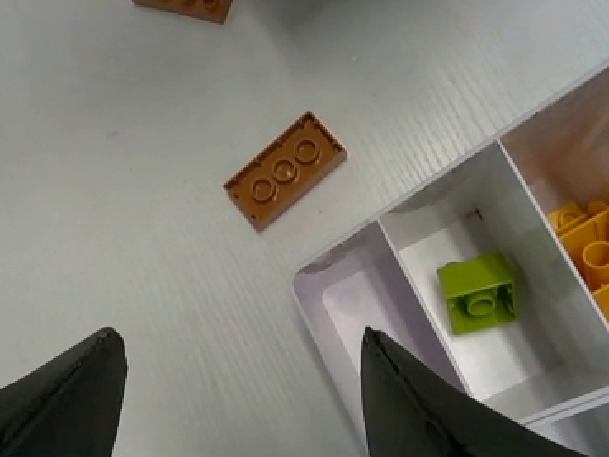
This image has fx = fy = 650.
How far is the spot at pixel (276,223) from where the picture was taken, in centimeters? ~36.5 cm.
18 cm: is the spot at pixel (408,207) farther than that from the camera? Yes.
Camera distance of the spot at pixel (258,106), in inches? ~15.0 in.
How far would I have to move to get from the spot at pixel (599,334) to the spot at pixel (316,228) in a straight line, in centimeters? ~17.0 cm.
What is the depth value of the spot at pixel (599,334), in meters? ~0.225 m.
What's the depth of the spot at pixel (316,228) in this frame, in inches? ~14.2 in.
